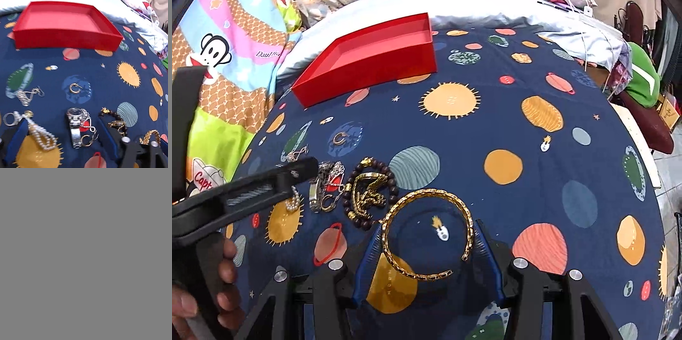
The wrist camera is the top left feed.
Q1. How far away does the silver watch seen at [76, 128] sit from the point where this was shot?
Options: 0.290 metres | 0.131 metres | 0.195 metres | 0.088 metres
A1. 0.131 metres

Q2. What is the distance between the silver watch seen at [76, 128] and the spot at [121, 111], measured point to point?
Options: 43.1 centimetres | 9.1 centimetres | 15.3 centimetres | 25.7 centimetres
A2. 9.1 centimetres

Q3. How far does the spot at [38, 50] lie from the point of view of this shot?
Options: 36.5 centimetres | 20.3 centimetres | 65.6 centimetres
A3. 20.3 centimetres

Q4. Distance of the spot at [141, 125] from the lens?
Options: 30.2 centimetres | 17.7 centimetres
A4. 17.7 centimetres

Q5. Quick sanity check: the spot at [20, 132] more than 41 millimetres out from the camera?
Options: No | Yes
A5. Yes

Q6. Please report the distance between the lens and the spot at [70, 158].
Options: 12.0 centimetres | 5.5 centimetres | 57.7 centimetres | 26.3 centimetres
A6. 12.0 centimetres

